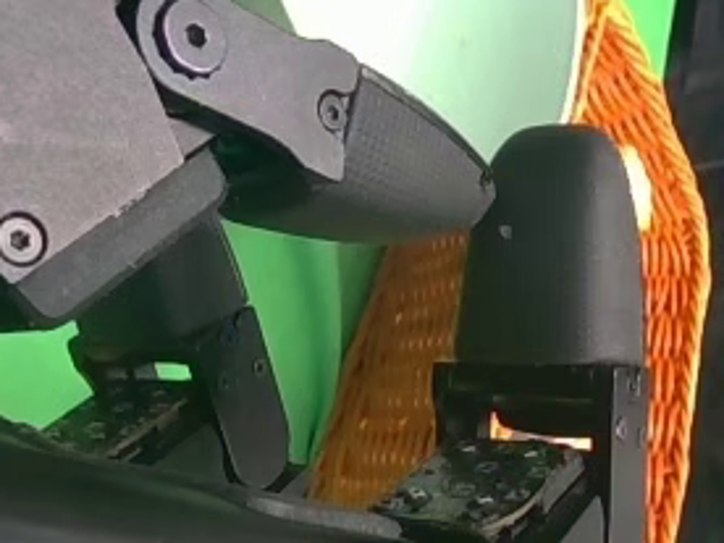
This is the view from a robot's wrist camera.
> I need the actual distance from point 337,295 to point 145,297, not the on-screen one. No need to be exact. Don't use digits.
Two hundred twenty millimetres.
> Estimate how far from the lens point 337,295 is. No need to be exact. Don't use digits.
Three hundred seventy-nine millimetres.
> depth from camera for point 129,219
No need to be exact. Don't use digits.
One hundred nine millimetres.
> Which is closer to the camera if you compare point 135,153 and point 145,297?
Point 135,153.
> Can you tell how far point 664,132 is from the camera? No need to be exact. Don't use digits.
Four hundred sixty millimetres.
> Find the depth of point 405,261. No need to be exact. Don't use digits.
Three hundred ninety-eight millimetres.
